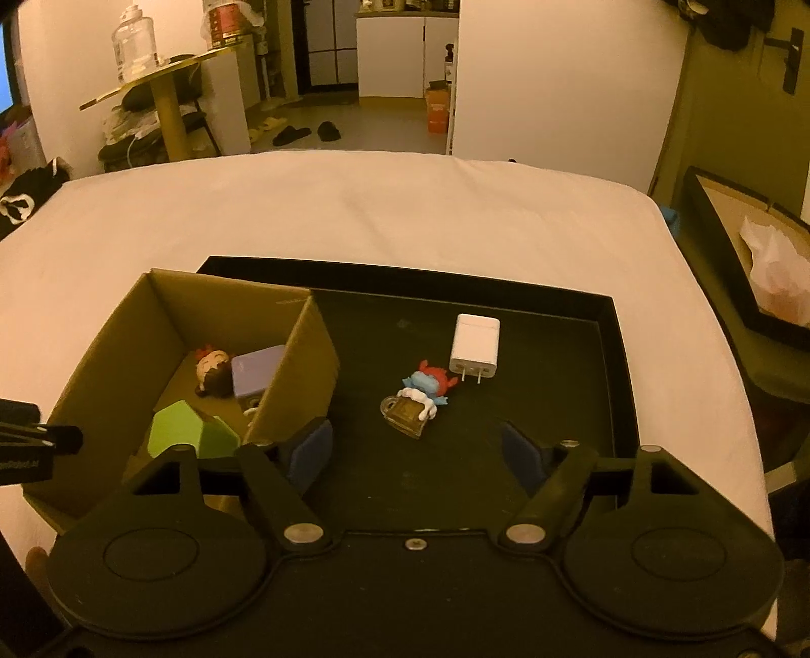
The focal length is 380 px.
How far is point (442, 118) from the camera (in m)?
1.844
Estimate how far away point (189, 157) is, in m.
0.939
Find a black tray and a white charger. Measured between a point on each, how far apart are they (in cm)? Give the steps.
Black tray: at (561, 382), depth ≈ 28.7 cm
White charger: at (474, 355), depth ≈ 28.2 cm
Gap in the image plane ≈ 7.7 cm
Depth gap = 28.7 - 28.2 = 0.5 cm
Distance = √(gap in the image plane² + depth gap²) = √(7.7² + 0.5²) = 7.7 cm
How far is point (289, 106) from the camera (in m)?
2.422
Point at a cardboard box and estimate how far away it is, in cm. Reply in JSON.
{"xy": [136, 368], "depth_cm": 22.9}
